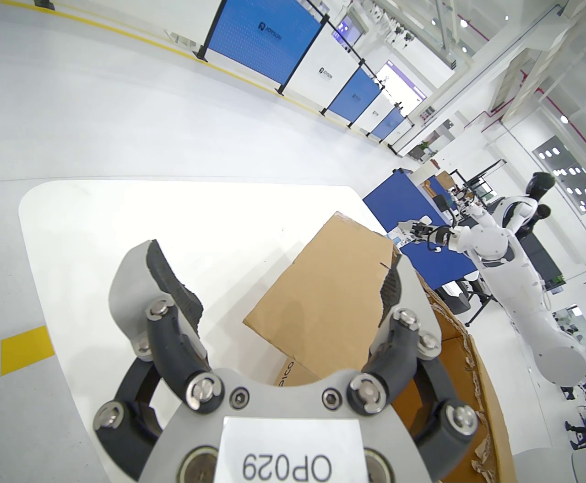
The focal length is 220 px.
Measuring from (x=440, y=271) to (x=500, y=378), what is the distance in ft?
9.777

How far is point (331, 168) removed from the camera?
2.904 m

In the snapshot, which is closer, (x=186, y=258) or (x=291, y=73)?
(x=186, y=258)

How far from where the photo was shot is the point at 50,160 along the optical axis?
2.852ft

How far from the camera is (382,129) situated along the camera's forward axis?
18.905ft

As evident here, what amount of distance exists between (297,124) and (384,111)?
347.9 centimetres

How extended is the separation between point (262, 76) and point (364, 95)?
2499 millimetres

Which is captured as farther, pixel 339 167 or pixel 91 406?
pixel 339 167

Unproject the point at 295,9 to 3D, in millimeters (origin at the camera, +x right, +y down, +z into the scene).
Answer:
(135, -2751, 2373)

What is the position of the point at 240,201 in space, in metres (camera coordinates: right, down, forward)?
(-0.090, -0.092, 0.452)

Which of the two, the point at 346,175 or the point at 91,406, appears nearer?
the point at 91,406

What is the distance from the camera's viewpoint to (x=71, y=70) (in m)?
1.170

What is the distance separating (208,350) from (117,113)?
1.597 meters

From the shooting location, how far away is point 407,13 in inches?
170.73

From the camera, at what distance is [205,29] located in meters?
2.138

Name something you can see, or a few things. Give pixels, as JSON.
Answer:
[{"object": "yellow floor marking", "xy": [25, 348]}]

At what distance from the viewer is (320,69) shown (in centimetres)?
329.5

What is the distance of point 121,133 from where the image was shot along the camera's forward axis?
1.174 meters
